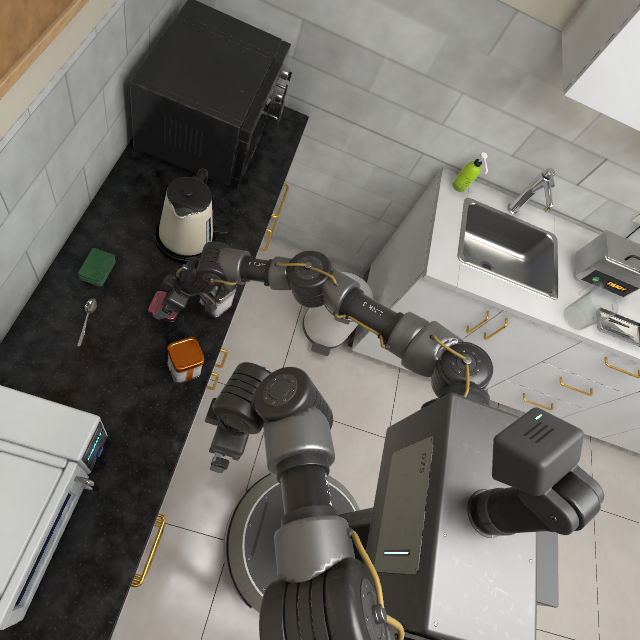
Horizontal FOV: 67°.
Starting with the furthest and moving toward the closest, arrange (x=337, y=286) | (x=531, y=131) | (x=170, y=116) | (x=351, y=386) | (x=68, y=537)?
1. (x=351, y=386)
2. (x=531, y=131)
3. (x=170, y=116)
4. (x=68, y=537)
5. (x=337, y=286)

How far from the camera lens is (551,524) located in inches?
22.84

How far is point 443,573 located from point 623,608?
2357 mm

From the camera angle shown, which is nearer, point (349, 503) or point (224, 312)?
point (224, 312)

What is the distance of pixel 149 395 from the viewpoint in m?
1.265

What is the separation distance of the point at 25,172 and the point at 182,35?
28.88 inches

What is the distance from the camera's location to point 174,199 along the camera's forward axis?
4.207 feet

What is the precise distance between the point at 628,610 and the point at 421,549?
2.368 meters

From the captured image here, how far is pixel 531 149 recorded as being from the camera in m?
1.826

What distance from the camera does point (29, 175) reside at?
1071 millimetres

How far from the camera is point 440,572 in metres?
0.680

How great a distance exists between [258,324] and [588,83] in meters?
1.664

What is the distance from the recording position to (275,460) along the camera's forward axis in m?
0.529

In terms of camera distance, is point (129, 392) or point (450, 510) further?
point (129, 392)

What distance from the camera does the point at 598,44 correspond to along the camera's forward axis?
1.222 m

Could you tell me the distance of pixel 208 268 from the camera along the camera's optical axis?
1.079 meters

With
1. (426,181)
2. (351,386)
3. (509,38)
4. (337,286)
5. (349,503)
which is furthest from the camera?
(351,386)

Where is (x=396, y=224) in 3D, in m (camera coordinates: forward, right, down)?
(2.344, 0.372, -0.464)

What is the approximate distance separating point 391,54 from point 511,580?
1591mm

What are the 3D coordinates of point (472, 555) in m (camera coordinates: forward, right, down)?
(0.704, 0.223, 0.344)

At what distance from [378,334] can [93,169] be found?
990 mm

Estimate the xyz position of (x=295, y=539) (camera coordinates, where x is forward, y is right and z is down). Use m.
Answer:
(0.464, -0.024, 0.211)

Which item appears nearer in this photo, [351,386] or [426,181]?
[426,181]
